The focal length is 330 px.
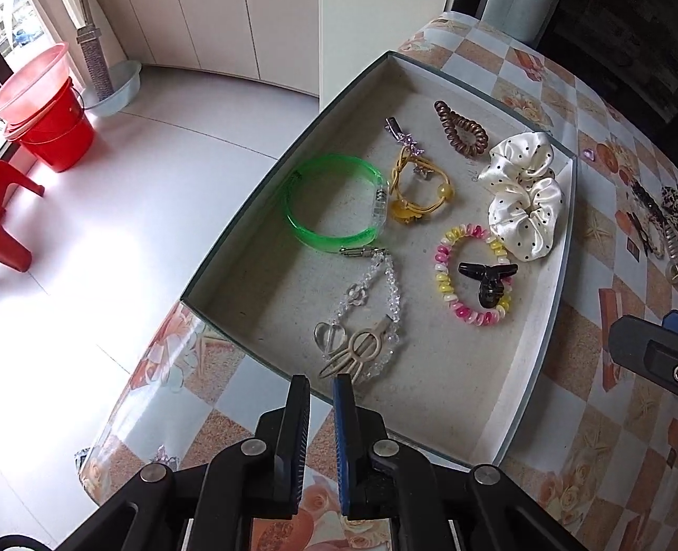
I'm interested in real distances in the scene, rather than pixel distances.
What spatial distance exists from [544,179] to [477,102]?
10.6 cm

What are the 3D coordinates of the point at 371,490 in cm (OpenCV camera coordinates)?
(0.9, 5.2, 6.6)

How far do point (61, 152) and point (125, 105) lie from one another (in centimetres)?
35.4

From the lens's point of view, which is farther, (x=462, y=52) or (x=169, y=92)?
(x=169, y=92)

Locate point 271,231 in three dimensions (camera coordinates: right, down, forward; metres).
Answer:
(-0.046, -0.031, 0.220)

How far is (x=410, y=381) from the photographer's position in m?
0.195

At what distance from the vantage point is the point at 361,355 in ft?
0.649

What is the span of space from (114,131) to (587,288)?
1.497 m

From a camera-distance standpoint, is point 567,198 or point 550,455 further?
point 567,198

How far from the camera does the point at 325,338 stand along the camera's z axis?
0.200m

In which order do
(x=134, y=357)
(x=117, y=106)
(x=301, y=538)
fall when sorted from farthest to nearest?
1. (x=117, y=106)
2. (x=134, y=357)
3. (x=301, y=538)

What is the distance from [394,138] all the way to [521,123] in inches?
5.23

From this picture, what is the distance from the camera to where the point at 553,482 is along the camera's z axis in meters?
0.174

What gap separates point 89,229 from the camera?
85.0 centimetres

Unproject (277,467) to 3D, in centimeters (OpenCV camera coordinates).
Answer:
(-1.6, 4.9, 7.2)

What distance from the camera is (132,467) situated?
0.165 metres

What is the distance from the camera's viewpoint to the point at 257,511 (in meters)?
0.063

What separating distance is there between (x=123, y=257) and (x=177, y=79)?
0.836 m

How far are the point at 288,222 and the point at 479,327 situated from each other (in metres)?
0.148

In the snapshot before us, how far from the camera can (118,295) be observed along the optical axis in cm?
78.2

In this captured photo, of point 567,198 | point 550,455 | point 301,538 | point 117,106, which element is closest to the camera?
point 301,538

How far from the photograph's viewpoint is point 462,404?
0.631 feet

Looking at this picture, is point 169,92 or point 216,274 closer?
point 216,274
